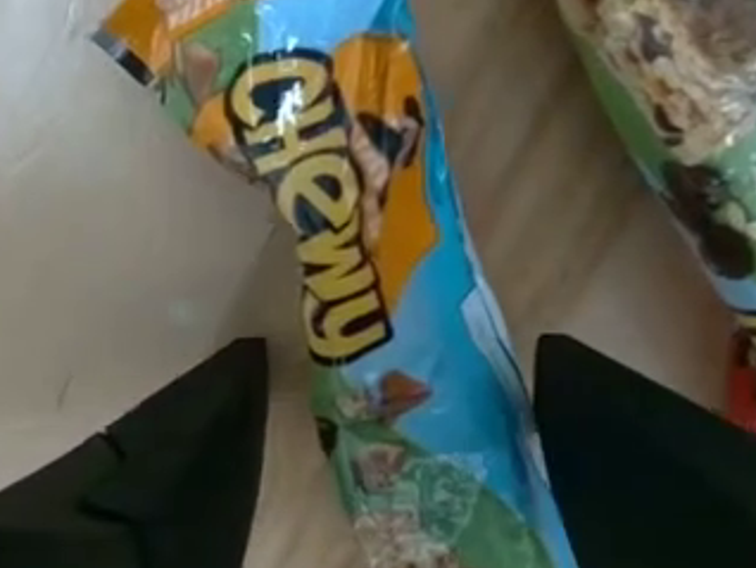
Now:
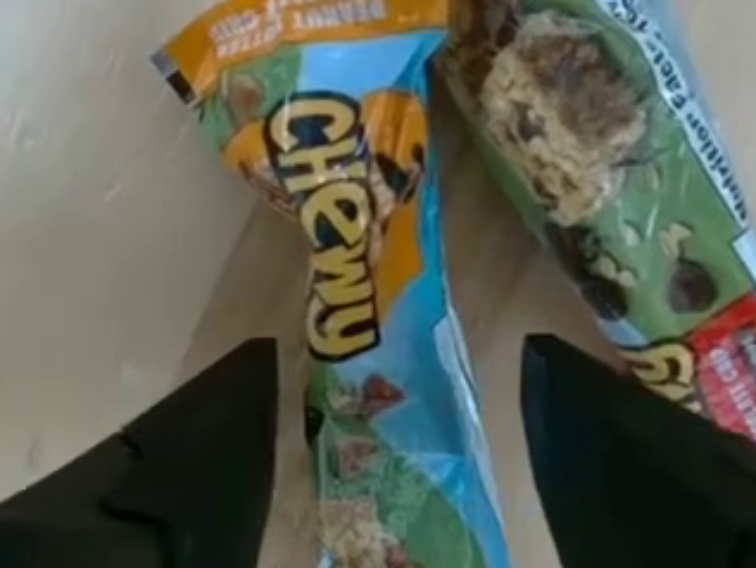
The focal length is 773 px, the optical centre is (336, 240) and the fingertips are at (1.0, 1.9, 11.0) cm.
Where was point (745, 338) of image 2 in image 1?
out of view
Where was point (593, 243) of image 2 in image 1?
[719, 187]
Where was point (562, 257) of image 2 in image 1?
[679, 203]
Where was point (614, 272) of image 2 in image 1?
[742, 221]
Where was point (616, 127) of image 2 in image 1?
out of view
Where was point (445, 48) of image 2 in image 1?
out of view
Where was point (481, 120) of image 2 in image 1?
[597, 36]
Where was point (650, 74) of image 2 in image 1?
out of view
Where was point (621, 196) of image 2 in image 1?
out of view
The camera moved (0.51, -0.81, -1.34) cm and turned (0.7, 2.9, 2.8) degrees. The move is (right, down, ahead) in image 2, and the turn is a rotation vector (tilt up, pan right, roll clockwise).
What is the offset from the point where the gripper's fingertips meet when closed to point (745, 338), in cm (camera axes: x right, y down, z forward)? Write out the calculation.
In image 1: out of view, so can't triangulate
Depth by eye ≈ 11.2 cm
Right of the camera = (x − centre x) × depth / focal length = (745 − 336) × 11.2 / 773 = 5.9 cm
Down from the camera = (y − centre y) × depth / focal length = (338 − 240) × 11.2 / 773 = 1.4 cm
Offset = (right, down, depth) − fingertips = (5.9, 1.4, 11.2) − (1.0, 1.9, 11.0) = (4.9, -0.5, 0.2) cm
Between the fingers? maybe
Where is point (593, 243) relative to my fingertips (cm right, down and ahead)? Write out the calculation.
In image 1: (719, 187)
Lens distortion: small
With the camera's turn undone = (719, 187) rotated by (-0.7, -2.9, -2.8) degrees = (668, 180)
Parallax in x = 668 − 593 = 75 px
Pixels from centre = 668 − 336 = 332 px
Depth = (focal length × move right − pixels from centre × move ahead) / parallax = (773 × 0.51 − 332 × (-1.34)) / 75 = (394.23 − (-444.88)) / 75 = 839.11 / 75 = 11.2 cm
Right of the camera = (x − centre x) × depth / focal length = (593 − 336) × 11.2 / 773 = 3.7 cm
Down from the camera = (y − centre y) × depth / focal length = (243 − 240) × 11.2 / 773 = 0.0 cm
Offset = (right, down, depth) − fingertips = (3.7, 0.0, 11.2) − (1.0, 1.9, 11.0) = (2.7, -1.9, 0.2) cm
Between the fingers? maybe
